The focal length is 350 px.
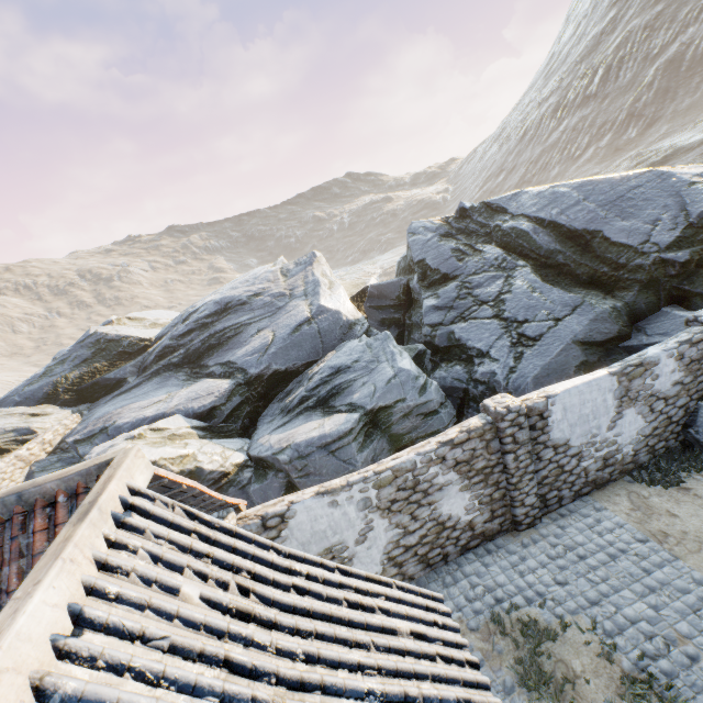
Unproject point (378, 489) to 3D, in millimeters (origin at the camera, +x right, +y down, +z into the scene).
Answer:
(545, 2790, 7113)

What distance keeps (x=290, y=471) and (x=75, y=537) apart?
851 centimetres

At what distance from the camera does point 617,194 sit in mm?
12562

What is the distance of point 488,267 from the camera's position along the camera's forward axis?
14.0 metres

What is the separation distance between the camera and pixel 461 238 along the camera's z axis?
16.2 metres

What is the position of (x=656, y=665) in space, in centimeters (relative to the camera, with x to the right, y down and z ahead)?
(475, 488, 547)

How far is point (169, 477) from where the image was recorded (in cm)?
429

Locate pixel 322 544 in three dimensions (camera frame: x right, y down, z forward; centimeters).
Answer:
(-59, 388, 707)

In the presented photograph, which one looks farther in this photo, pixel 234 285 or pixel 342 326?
pixel 234 285

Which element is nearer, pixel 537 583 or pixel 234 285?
pixel 537 583

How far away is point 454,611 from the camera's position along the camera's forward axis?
7020 mm

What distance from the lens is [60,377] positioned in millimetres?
20031

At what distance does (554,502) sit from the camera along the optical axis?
8.42 meters

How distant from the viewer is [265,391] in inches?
607

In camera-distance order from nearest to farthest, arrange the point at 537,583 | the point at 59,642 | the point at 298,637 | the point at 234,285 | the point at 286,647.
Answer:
the point at 59,642 < the point at 286,647 < the point at 298,637 < the point at 537,583 < the point at 234,285

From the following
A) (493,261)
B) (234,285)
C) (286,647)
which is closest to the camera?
(286,647)

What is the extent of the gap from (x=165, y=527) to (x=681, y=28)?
302 feet

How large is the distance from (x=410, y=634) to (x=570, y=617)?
15.9 feet

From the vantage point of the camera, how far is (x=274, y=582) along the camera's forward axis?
3195mm

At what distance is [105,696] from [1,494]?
2574mm

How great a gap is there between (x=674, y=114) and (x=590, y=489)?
71.3 meters

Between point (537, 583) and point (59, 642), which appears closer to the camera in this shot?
point (59, 642)

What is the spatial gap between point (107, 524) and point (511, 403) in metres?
7.07
